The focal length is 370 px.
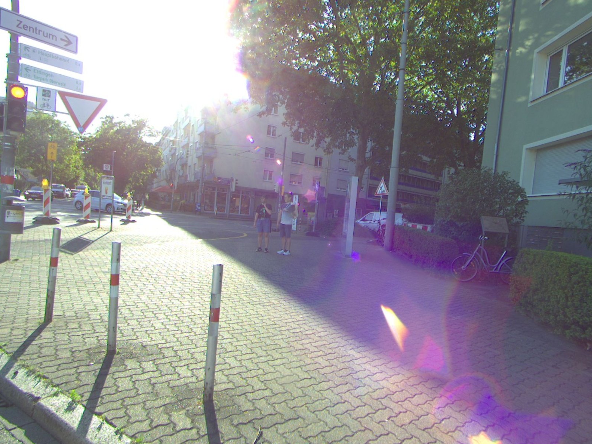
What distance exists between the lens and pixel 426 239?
30.9 ft

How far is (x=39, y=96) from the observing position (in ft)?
23.4

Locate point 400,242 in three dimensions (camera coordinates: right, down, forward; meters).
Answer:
(3.66, 0.70, 12.61)

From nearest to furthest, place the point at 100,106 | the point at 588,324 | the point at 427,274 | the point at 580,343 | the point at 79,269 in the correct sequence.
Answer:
the point at 588,324 < the point at 580,343 < the point at 79,269 < the point at 100,106 < the point at 427,274

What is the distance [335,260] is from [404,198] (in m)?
55.6

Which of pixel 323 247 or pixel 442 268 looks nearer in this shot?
pixel 442 268

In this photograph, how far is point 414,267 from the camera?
34.1ft

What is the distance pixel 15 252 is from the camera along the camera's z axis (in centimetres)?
815

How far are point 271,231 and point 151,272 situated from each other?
440 centimetres

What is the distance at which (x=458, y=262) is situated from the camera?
8556 mm

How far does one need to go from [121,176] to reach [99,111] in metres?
39.6

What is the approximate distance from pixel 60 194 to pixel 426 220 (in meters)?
56.2

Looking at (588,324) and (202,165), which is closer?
(588,324)

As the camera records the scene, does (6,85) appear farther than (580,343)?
Yes

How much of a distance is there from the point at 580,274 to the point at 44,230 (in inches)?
530

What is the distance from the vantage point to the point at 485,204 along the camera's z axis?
889 centimetres

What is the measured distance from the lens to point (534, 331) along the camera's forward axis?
192 inches

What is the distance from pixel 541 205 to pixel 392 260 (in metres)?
4.57

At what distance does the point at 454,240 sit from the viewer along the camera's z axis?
9.37 m

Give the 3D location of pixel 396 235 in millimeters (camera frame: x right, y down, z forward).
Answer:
(3718, 472, 13217)

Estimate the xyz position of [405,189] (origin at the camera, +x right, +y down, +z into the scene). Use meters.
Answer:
(18.34, -5.22, 60.08)

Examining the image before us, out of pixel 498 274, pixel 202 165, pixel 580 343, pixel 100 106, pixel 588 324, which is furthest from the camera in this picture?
pixel 202 165

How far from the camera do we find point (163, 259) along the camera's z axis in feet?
27.3
